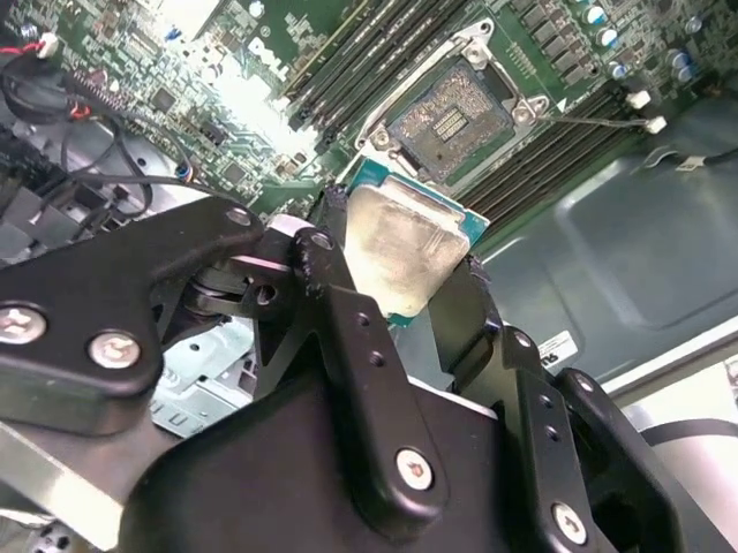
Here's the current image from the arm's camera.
The cpu at (404, 247) is at a depth of 15 centimeters.
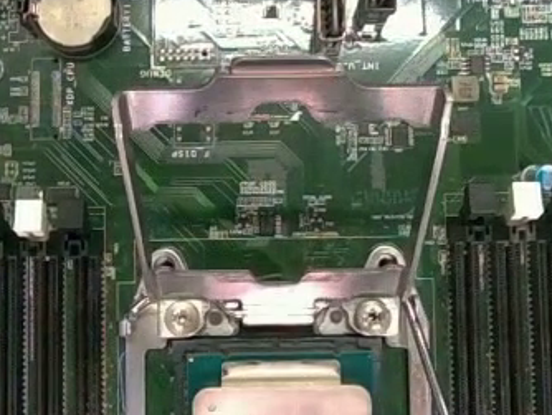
Point (106, 352) is at a depth of 16 centimeters.
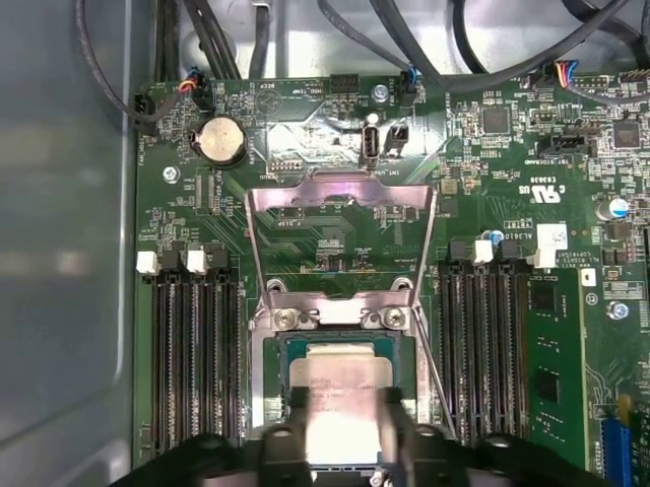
The motherboard at (568, 334) is at a depth of 14 centimeters.
